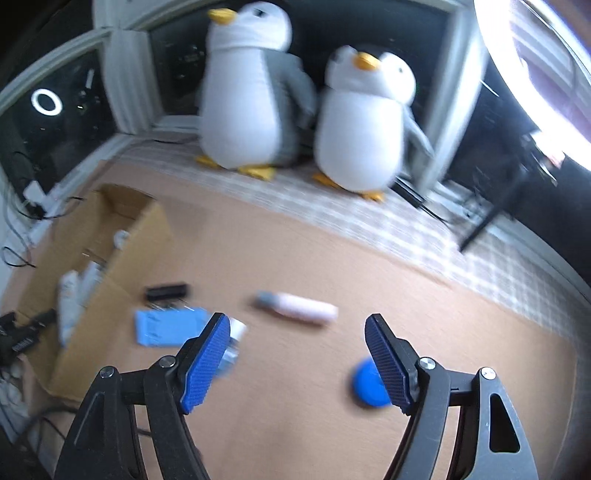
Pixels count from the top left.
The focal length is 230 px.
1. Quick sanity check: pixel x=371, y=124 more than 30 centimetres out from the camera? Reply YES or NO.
NO
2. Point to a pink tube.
x=299, y=308
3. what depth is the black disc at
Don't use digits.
No black disc in view
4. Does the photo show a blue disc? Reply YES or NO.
YES
